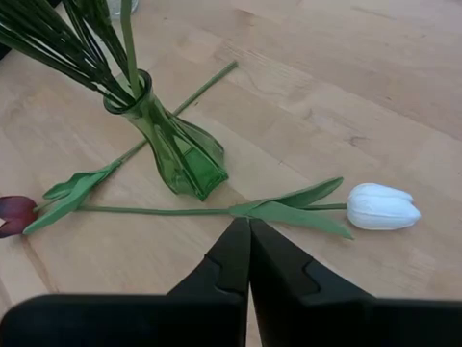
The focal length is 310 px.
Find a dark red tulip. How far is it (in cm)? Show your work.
Location: (11, 214)
Opposite edges: (8, 196), (17, 234)
Span in pixels = √((17 − 8)² + (234 − 196)²) = 39 px
Actual span ≈ 4.5 cm
Distance = focal length × actual span / span in pixels = 310 × 4.5 / 39 = 35.8 cm
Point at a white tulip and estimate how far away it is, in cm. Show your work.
Location: (382, 206)
Opposite edges: (383, 185), (383, 229)
Span in pixels = 229 − 185 = 44 px
Actual span ≈ 3.2 cm
Distance = focal length × actual span / span in pixels = 310 × 3.2 / 44 = 22.5 cm
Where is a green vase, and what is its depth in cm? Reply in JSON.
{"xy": [176, 146], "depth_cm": 24.8}
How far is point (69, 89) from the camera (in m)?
0.441
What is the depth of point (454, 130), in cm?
24.7
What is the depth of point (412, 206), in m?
0.215
